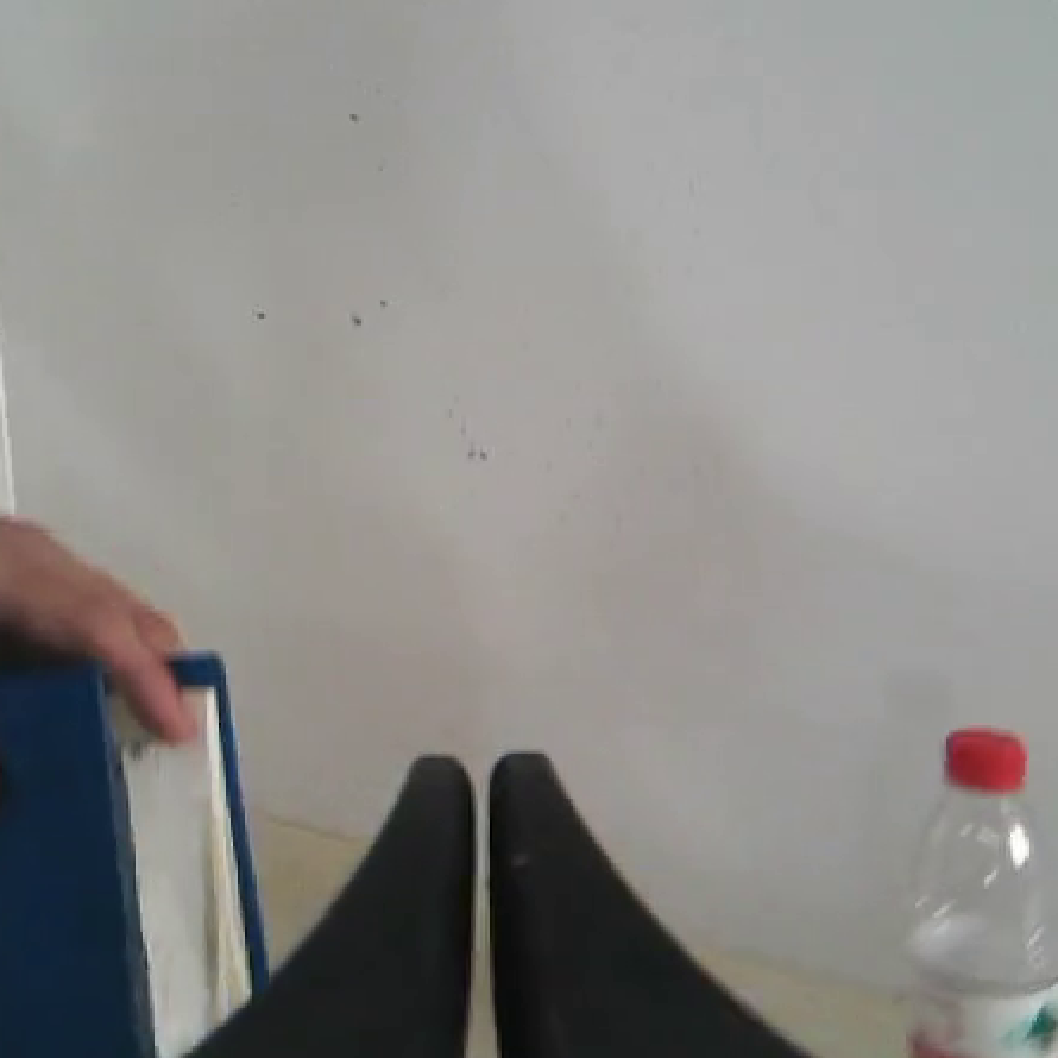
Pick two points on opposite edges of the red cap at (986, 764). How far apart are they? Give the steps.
True size ≈ 2.7 cm
Edges: (986, 728), (986, 790)
Size in the image = 790 − 728 = 62 px
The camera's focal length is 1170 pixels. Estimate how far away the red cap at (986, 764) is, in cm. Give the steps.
Depth = focal length × true size / size in the image = 1170 × 2.7 / 62 = 51.0 cm
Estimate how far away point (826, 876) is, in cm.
72.1
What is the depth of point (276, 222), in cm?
88.2
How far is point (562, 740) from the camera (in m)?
0.815
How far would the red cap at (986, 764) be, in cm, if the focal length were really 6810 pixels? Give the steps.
Depth = focal length × true size / size in the image = 6810 × 2.7 / 62 = 296.6 cm
